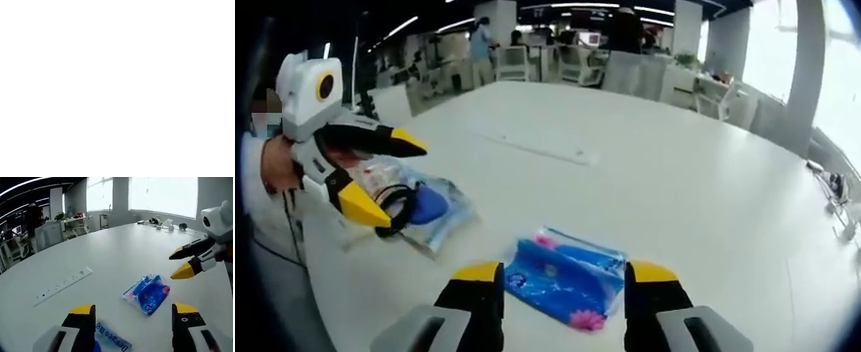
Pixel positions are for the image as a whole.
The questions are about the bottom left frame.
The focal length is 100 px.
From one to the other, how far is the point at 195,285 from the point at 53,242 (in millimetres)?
1581

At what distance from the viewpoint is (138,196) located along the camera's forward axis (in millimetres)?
2133

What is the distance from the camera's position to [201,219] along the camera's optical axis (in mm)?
1317

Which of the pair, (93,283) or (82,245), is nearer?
(93,283)

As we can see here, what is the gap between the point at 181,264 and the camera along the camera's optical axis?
43.1cm

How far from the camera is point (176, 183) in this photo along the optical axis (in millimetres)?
1352

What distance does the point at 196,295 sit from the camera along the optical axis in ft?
0.84

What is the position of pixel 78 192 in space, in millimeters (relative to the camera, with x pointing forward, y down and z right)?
(3895, -3490, -2046)

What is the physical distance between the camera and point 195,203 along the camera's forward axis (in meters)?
1.29

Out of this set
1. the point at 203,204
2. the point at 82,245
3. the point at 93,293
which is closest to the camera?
the point at 93,293

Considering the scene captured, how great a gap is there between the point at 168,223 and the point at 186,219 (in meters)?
0.77

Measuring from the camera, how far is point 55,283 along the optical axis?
14.52 inches

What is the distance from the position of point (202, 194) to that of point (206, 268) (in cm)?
214.9

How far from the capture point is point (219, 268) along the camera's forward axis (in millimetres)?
351

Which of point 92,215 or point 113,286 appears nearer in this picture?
point 113,286

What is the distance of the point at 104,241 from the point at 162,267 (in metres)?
0.47

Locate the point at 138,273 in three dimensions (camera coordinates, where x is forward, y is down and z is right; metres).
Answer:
(0.397, 0.038, 0.085)

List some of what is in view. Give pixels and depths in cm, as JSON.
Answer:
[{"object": "white table", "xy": [121, 252], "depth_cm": 57.5}, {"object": "flat white power strip", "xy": [63, 285], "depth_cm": 35.5}]
